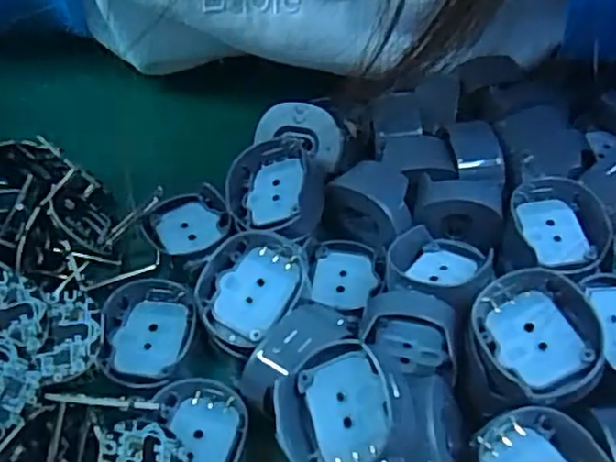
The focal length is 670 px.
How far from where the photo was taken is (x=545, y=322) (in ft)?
0.478

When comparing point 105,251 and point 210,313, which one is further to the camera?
point 105,251

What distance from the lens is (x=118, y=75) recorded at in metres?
0.250

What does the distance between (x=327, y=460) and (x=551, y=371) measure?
0.051 m

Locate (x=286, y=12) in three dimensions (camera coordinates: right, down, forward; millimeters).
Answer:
(-7, -68, 208)

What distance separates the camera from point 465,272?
0.174 metres

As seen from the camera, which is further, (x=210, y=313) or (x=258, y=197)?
(x=258, y=197)

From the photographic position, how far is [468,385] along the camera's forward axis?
0.502ft

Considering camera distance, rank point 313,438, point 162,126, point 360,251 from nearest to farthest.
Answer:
1. point 313,438
2. point 360,251
3. point 162,126

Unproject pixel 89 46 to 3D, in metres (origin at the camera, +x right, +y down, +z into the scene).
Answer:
(-0.079, -0.067, 0.247)

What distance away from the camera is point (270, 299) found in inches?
6.62

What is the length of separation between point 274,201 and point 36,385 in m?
0.077

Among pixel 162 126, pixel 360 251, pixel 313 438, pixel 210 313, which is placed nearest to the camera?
pixel 313 438

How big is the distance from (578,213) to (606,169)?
0.070 feet

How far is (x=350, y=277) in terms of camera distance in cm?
18.7

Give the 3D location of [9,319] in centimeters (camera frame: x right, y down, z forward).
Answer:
(-6.7, 2.0, 15.5)

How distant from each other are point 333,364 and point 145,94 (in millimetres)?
150

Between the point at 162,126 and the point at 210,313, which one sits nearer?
the point at 210,313

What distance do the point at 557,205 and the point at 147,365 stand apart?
0.118 meters

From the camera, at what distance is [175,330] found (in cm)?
17.7

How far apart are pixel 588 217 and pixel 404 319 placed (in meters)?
0.063

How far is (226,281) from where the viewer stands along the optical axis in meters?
0.170

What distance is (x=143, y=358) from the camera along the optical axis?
17.2 cm
